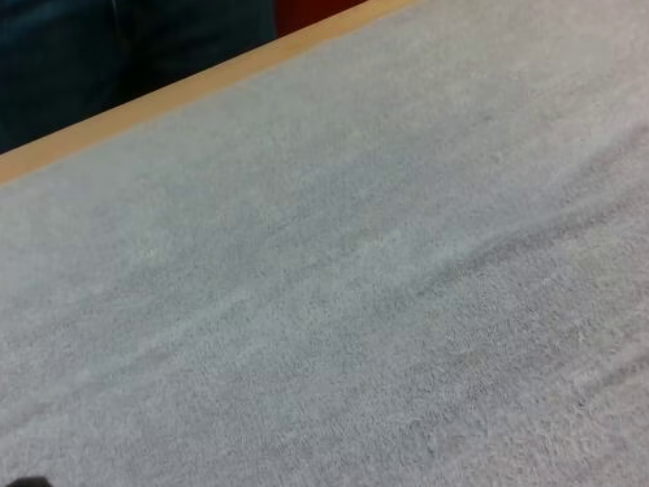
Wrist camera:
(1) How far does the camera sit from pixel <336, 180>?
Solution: 24.4 inches
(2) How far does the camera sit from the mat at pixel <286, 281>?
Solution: 21.9 inches
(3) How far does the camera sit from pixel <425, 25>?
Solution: 29.1 inches
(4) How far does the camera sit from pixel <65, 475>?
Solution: 18.7 inches
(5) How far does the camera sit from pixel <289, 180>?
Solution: 24.6 inches
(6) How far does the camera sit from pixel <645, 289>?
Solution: 20.6 inches
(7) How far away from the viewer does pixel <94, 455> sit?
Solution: 18.9 inches
